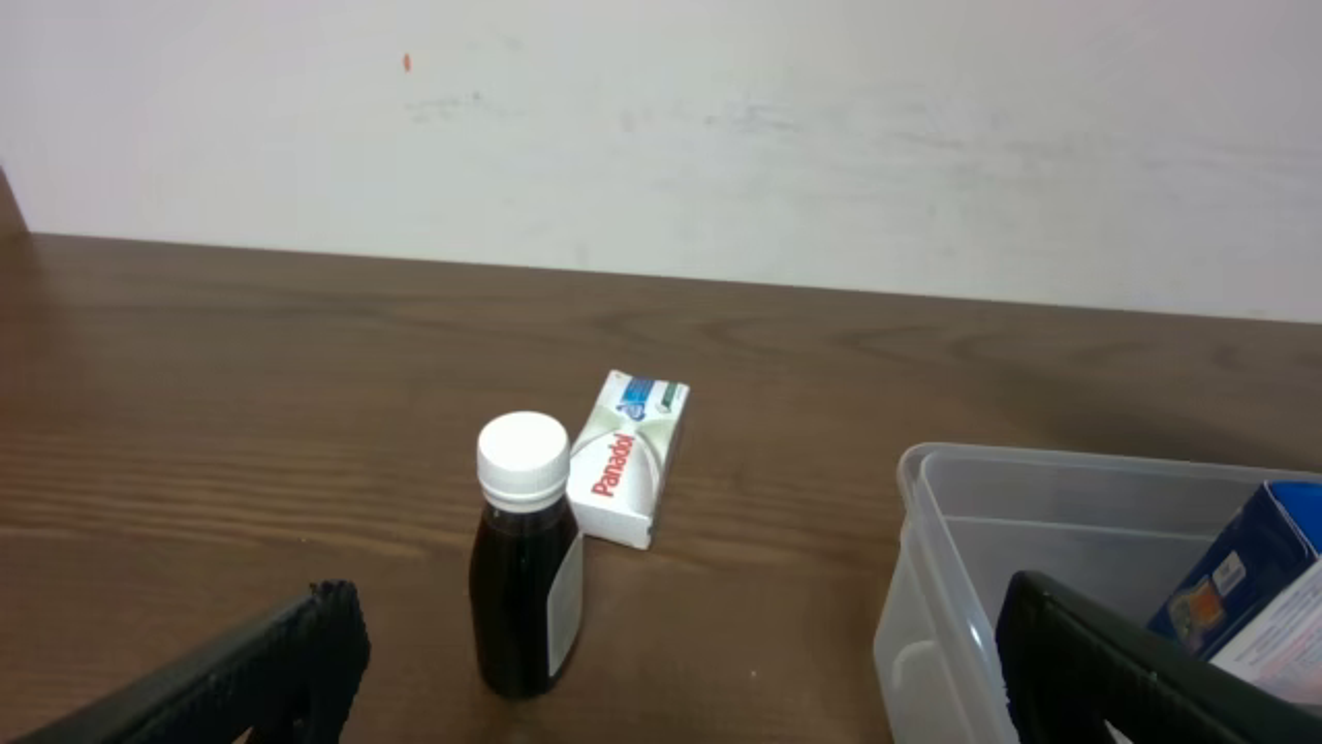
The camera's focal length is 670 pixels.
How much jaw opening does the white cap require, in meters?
0.029

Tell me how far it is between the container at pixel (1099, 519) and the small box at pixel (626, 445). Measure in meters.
0.214

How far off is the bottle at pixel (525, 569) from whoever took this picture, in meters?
0.224

